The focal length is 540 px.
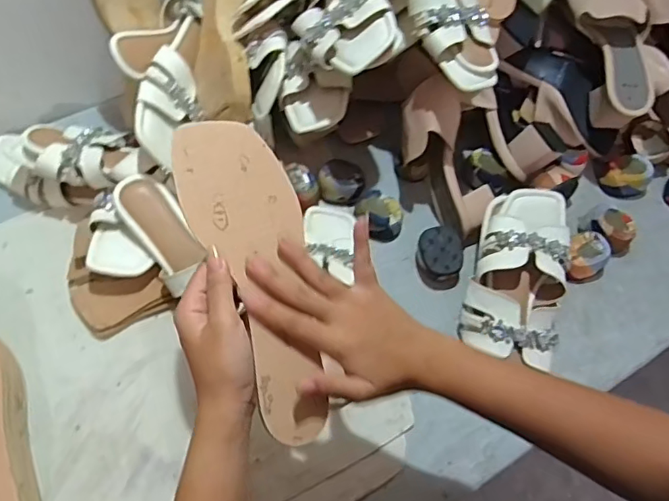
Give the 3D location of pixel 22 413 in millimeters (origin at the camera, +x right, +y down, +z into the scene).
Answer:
(-313, 164, 538)

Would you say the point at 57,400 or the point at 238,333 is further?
the point at 57,400

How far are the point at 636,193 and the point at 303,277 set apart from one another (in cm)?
55.3

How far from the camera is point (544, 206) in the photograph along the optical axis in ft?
2.059

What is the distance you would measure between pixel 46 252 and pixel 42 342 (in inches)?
4.48

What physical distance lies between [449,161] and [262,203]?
1.058 feet

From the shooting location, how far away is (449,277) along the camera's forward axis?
2.110ft

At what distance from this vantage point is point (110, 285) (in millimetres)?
622

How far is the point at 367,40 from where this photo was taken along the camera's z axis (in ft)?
1.876

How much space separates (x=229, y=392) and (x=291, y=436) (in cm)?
5.8

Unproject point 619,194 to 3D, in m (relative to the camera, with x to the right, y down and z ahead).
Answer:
(0.386, -0.075, 0.728)

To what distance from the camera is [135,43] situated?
605mm

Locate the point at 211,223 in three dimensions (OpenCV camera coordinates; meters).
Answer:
(-0.089, -0.020, 0.386)

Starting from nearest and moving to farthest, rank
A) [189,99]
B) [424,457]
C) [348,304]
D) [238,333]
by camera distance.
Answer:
[238,333]
[348,304]
[424,457]
[189,99]

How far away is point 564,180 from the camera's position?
26.47 inches

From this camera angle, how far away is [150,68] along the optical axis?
60.2 cm

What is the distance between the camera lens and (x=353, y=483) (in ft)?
1.731

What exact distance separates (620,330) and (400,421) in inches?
11.55

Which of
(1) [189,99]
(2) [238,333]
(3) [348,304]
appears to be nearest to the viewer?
(2) [238,333]

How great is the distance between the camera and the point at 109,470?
0.529 m

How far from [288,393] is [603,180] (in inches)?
22.12

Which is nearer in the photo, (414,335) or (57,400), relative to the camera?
(414,335)

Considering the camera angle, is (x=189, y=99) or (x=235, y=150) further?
(x=189, y=99)
